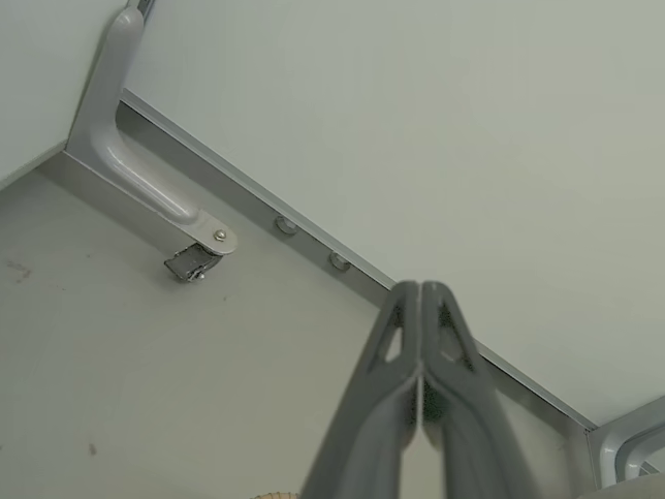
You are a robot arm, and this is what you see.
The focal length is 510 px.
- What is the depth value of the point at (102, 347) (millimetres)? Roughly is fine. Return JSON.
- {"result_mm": 560}
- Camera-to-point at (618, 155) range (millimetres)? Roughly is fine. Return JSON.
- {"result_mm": 567}
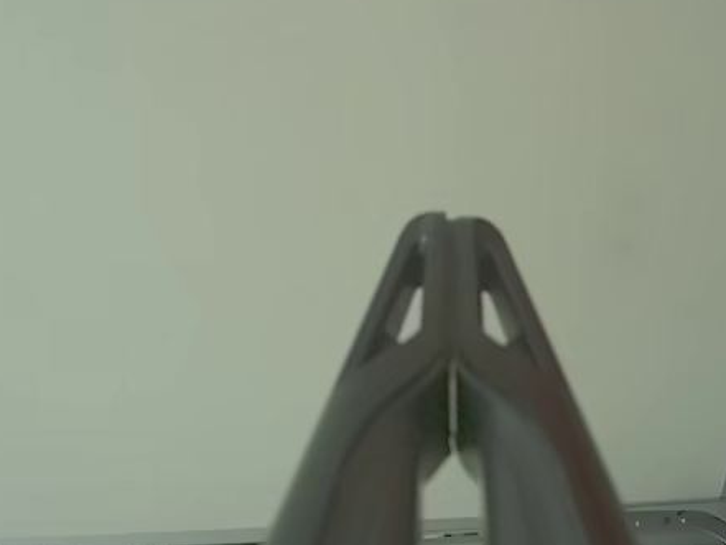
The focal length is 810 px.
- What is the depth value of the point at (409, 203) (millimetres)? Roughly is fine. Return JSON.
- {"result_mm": 722}
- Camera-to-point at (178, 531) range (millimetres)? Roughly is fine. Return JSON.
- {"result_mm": 946}
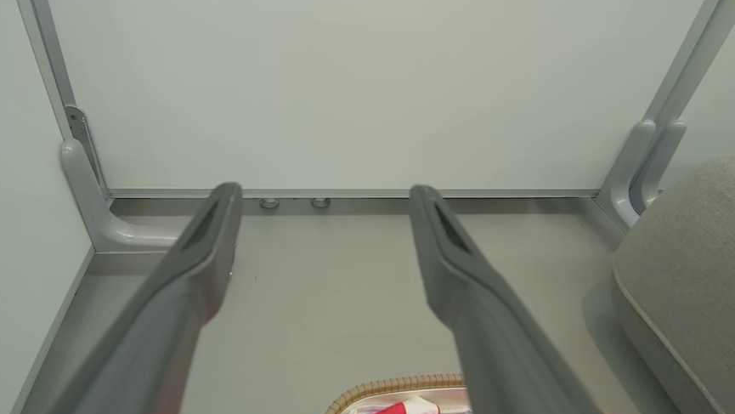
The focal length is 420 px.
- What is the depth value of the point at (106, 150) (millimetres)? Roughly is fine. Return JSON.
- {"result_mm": 619}
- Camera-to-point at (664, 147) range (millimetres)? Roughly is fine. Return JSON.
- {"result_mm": 829}
